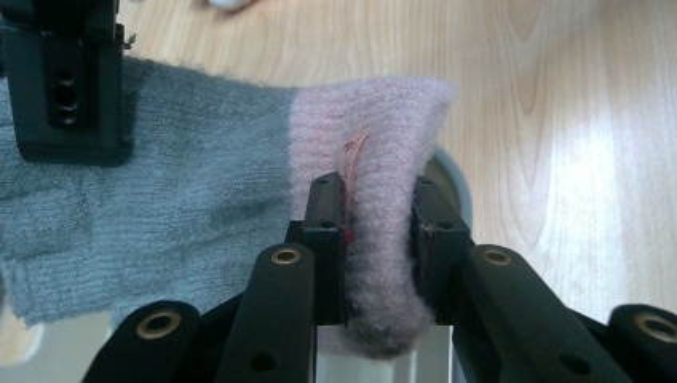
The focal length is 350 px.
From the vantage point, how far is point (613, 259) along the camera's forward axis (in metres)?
0.19

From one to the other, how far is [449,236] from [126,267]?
103 mm

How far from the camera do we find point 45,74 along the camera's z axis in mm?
71

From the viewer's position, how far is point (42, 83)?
0.237 feet

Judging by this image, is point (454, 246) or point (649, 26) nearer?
point (454, 246)

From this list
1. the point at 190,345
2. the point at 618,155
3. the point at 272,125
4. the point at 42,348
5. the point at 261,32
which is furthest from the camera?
the point at 261,32

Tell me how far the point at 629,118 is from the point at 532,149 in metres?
0.06

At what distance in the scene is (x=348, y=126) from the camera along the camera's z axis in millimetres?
123

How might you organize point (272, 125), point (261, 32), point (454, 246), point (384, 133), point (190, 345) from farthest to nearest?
point (261, 32) → point (272, 125) → point (384, 133) → point (454, 246) → point (190, 345)

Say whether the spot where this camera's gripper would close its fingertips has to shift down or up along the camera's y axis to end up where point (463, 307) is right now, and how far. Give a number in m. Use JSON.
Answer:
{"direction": "down", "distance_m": 0.017}

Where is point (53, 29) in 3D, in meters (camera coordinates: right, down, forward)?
(-0.057, -0.032, 0.068)

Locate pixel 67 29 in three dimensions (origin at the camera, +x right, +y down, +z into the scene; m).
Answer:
(-0.054, -0.032, 0.069)

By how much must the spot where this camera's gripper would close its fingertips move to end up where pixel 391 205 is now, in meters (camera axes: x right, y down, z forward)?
(0.004, -0.004, -0.025)

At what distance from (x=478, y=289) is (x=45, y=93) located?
97 millimetres

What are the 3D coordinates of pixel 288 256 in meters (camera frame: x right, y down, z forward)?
(-0.010, 0.013, 0.071)

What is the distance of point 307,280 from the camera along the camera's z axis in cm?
6.3

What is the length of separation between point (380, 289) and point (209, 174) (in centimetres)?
7.5

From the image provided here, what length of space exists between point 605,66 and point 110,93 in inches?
10.67

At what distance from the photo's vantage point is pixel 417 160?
0.10m

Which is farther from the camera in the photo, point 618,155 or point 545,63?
point 545,63

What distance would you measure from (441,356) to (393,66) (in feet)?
0.67

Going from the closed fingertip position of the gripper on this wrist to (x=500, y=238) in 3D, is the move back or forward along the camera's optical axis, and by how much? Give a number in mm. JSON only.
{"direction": "forward", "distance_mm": 96}

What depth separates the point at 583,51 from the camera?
22.7 cm

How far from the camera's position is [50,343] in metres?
0.23

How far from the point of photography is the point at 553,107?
223 mm

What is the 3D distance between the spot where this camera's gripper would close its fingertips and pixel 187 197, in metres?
0.06

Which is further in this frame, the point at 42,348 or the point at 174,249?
the point at 42,348
